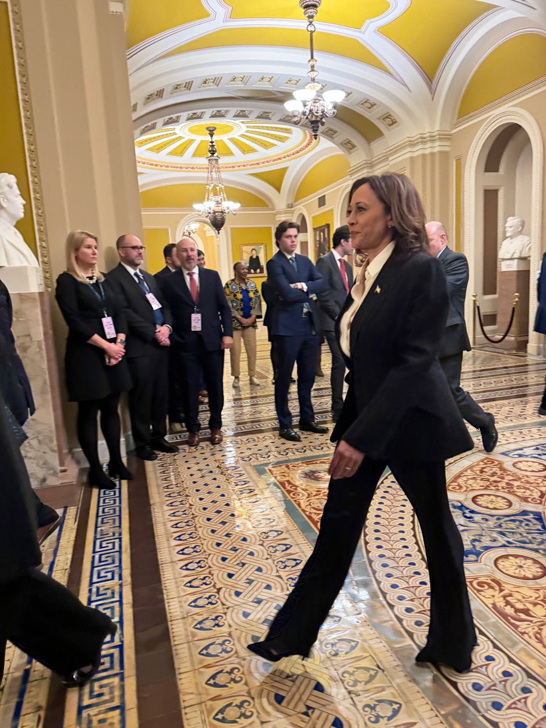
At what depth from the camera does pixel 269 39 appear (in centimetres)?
797

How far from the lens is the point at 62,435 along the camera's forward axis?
3477mm

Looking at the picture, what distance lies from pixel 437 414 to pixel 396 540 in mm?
1369

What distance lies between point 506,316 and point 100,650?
8.23 metres

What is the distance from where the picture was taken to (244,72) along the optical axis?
8625 millimetres

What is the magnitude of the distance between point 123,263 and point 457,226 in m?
7.52

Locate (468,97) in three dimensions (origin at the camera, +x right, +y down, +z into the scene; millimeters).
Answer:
(3457, -4712, 8789)

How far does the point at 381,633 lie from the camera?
1859mm

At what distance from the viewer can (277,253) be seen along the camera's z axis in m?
4.03

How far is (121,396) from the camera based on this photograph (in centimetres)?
412

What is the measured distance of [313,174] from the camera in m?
15.2

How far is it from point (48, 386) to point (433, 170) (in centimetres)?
872

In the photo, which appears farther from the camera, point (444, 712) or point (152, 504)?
point (152, 504)

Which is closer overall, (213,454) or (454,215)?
(213,454)

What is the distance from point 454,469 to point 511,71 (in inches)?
287

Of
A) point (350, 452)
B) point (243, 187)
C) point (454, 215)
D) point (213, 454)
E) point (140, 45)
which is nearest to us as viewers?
point (350, 452)

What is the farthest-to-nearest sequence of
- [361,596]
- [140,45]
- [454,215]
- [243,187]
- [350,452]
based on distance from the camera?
1. [243,187]
2. [454,215]
3. [140,45]
4. [361,596]
5. [350,452]

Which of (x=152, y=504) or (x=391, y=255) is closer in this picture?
(x=391, y=255)

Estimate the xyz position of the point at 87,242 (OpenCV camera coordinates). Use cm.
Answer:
(-121, -79, 324)

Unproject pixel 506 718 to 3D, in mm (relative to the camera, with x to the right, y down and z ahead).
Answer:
(686, 1039, 1458)

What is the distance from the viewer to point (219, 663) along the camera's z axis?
1.75 meters

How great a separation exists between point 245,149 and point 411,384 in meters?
14.8

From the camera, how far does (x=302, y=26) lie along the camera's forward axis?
7582 mm
